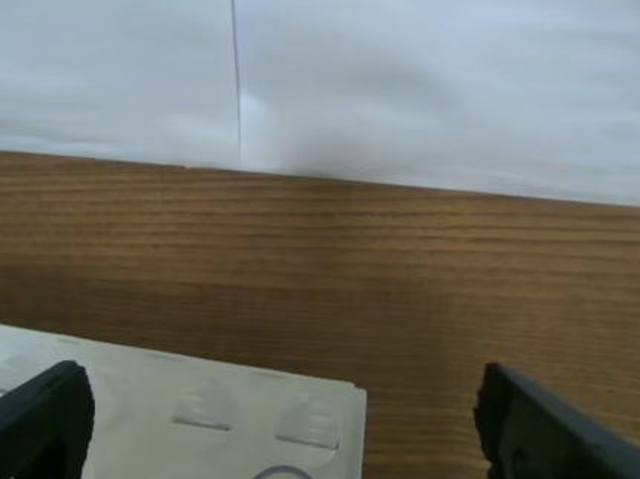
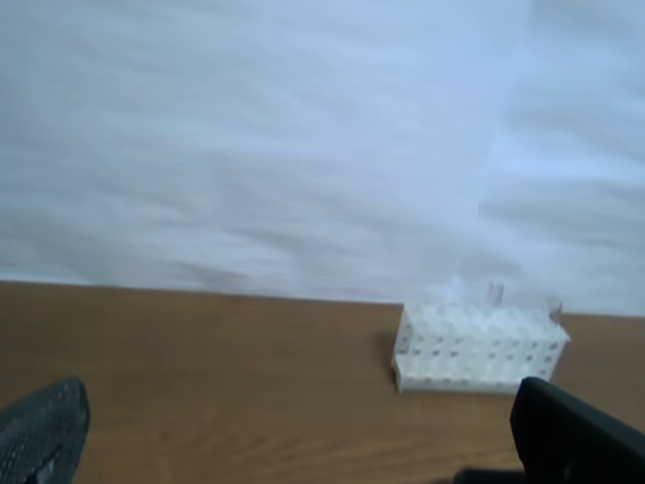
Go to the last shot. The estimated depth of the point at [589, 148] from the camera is 24 inches.
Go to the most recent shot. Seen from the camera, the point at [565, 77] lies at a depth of 22 inches.
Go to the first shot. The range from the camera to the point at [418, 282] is 11 inches.
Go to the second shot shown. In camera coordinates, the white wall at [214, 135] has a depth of 22 inches.
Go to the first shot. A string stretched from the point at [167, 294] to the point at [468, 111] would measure 7 inches.
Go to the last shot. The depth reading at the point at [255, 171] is 23 inches.
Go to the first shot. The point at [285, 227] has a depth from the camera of 11 inches.
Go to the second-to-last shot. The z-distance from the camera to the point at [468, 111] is 10 inches.
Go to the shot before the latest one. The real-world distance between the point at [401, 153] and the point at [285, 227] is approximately 3 inches.
